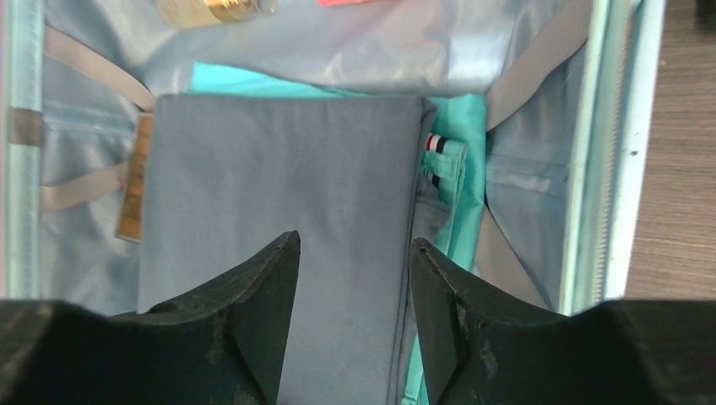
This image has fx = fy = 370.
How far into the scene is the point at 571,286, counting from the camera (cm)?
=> 12.9 cm
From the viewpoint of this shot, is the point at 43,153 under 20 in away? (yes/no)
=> yes
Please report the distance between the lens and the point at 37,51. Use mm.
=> 304 mm
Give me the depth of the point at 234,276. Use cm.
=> 9.8 cm
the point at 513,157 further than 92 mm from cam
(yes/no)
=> yes
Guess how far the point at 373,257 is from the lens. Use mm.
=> 211 mm
